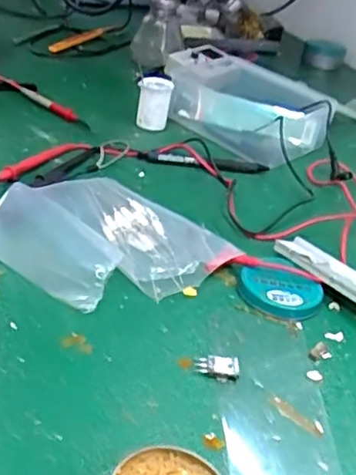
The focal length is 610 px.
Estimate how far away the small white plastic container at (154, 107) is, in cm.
71.0
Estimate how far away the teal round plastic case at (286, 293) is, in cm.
48.1
